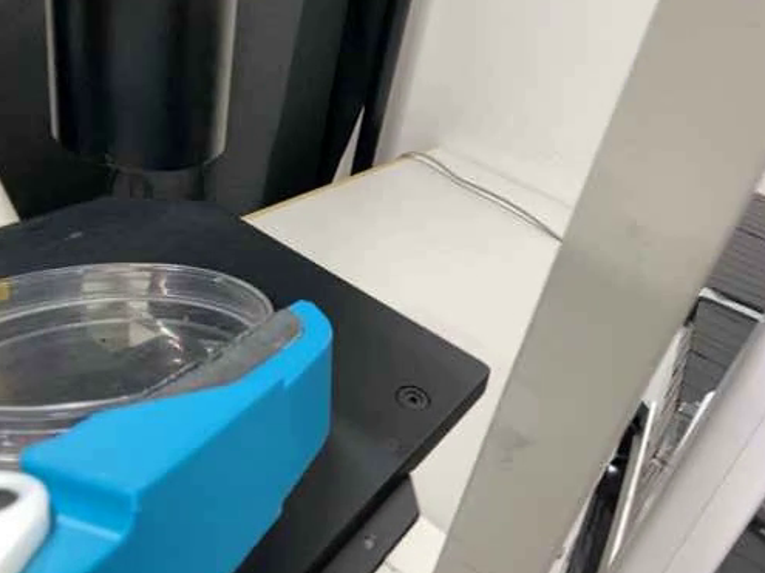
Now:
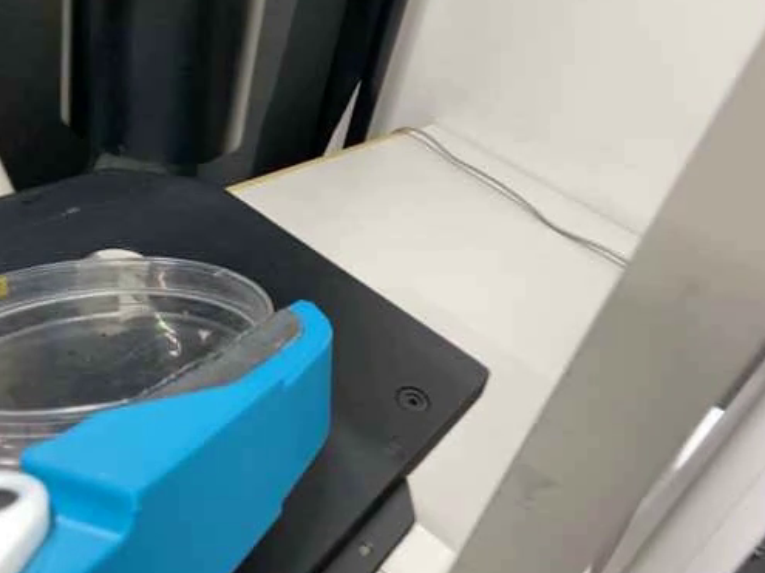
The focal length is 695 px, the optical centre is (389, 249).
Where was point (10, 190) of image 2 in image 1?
[14, 219]
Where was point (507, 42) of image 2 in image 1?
[504, 61]
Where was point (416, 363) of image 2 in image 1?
[416, 363]
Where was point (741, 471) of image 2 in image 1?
[729, 437]
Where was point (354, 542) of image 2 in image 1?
[358, 537]
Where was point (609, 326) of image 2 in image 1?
[565, 279]
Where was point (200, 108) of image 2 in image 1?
[181, 115]
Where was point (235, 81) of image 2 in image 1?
[214, 87]
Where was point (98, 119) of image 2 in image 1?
[85, 131]
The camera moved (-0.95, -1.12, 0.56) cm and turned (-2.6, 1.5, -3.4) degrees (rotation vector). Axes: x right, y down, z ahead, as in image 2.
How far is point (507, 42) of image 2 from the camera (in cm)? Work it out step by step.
Match in image 1: (504, 61)
Lens distortion: small
Corrected for the turn = (504, 61) rotated by (2.6, -1.5, 3.4) degrees = (499, 34)
Shift in x = 499 - 507 = -8 px, too small to triangulate
Depth by eye ≈ 87.8 cm
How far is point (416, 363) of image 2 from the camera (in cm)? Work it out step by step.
Match in image 1: (416, 363)
Lens distortion: small
Corrected for the turn = (416, 363) rotated by (2.6, -1.5, 3.4) degrees = (392, 332)
Shift in y = 332 - 363 = -31 px
Pixels from centre = 332 - 249 = 83 px
Depth = (focal length × move down - pixels from centre × move ahead) / shift = (695 × (-1.12) - 83 × 0.56) / (-31) = (-778.4 - 46.48) / (-31) = -824.88 / (-31) = 26.6 cm
